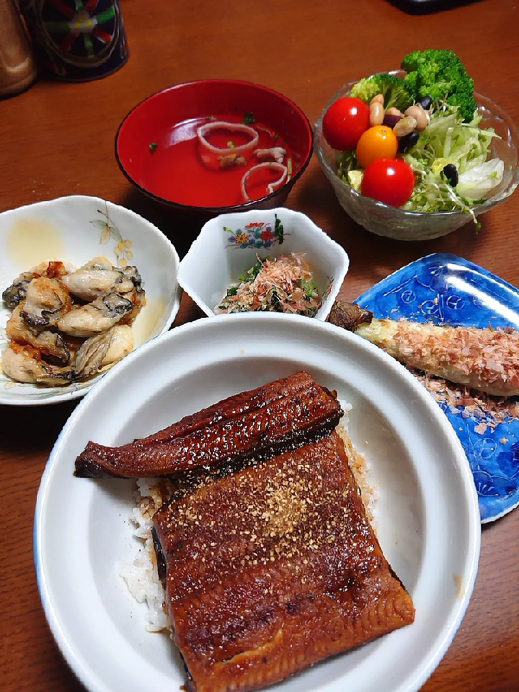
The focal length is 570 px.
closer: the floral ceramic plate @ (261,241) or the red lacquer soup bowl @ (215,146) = floral ceramic plate
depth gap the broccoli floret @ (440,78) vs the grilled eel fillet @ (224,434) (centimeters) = 10.6
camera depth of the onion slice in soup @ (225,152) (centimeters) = 36.1
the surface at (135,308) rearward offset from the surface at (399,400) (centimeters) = 6.7
